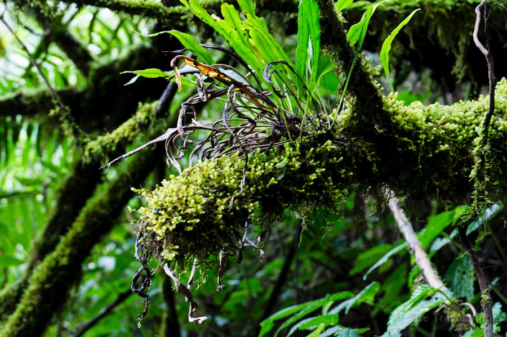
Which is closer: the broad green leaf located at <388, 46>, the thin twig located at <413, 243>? the broad green leaf
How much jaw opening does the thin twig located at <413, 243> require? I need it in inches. 0.9 inches
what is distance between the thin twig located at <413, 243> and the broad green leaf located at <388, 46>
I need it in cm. 55.1 centimetres
